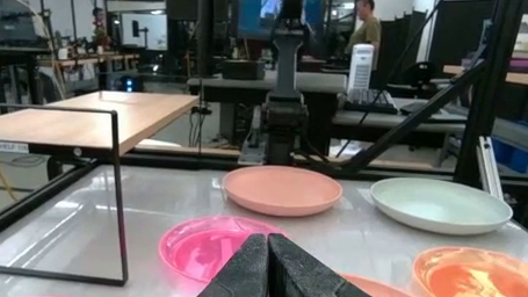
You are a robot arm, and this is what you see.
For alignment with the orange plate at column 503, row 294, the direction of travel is right.
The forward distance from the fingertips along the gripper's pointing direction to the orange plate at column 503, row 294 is 8.8 in.
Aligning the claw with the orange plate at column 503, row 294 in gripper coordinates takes 10.4 in right and 6.9 in down.
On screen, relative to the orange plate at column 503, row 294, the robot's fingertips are higher.
